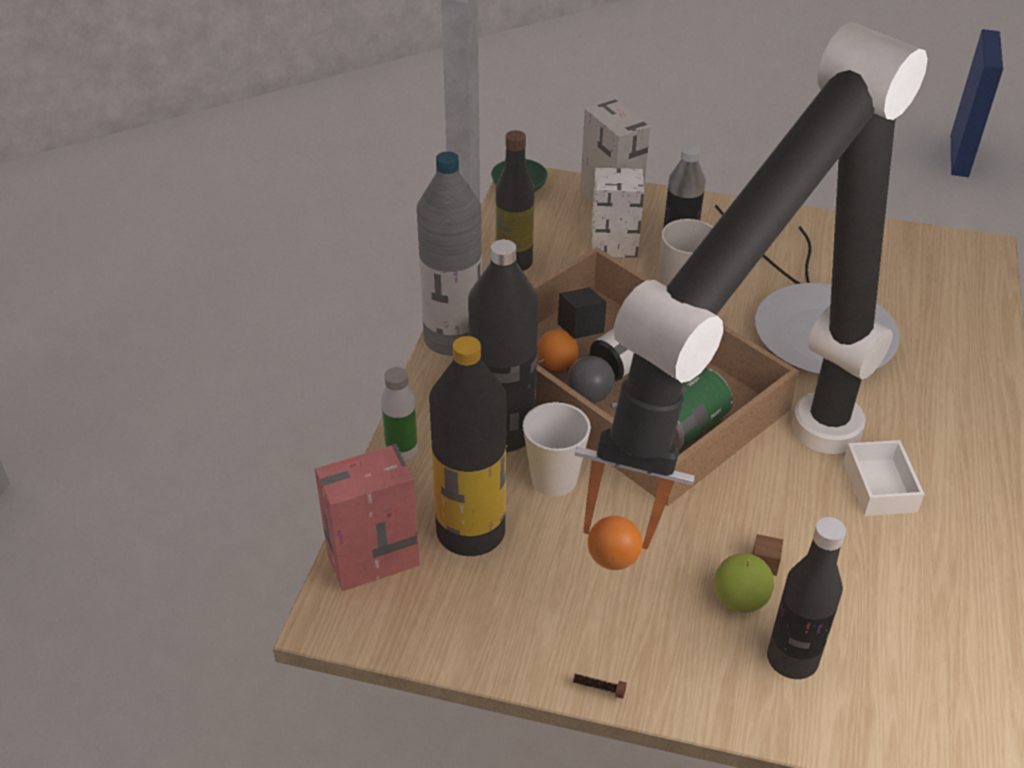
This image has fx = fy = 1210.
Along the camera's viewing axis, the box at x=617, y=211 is 1.88 metres out.
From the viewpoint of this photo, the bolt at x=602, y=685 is 1.35 metres away.
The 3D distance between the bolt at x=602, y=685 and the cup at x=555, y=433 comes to 0.36 metres.
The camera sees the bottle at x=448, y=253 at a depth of 1.64 metres.
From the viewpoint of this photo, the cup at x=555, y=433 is 1.58 metres away.
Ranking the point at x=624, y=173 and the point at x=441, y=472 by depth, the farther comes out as the point at x=624, y=173.
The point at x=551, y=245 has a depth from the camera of 1.97 metres.
